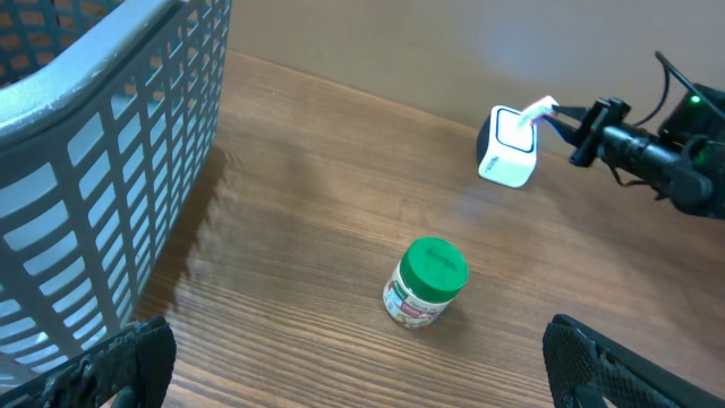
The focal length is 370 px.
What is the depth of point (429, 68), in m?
0.700
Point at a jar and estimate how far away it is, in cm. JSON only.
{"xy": [428, 278], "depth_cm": 35.5}
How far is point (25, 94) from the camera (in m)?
0.109
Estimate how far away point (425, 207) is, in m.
0.553
